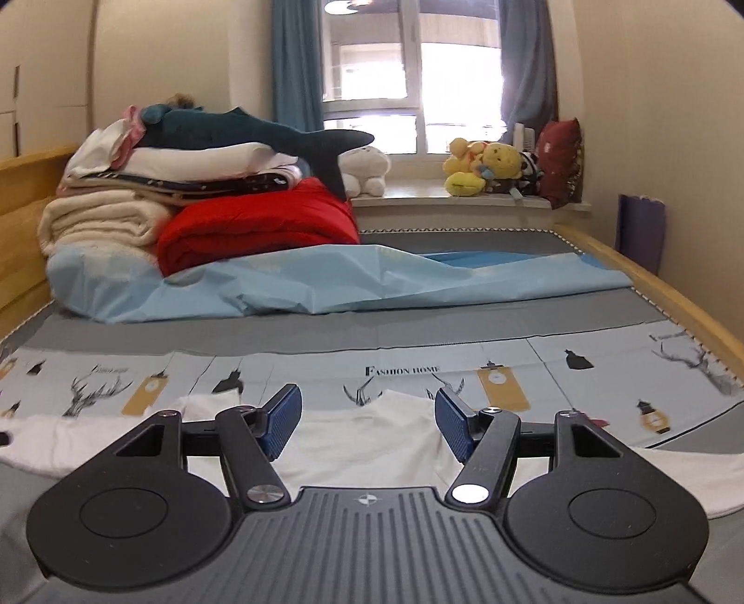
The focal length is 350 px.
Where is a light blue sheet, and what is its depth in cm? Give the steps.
Pixel: (321, 279)
Edge pixels: (338, 245), (338, 311)
Apparent span = 311 − 245 = 66 px
Actual span ≈ 16.0 cm
Depth = focal length × actual span ÷ apparent span = 350 × 16.0 ÷ 66 = 84.8 cm
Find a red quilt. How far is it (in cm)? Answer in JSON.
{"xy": [226, 227], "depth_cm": 81.9}
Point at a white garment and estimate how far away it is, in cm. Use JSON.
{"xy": [115, 217], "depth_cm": 86.1}
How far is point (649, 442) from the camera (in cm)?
35.9
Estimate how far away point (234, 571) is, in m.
0.037
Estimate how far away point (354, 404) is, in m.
0.520
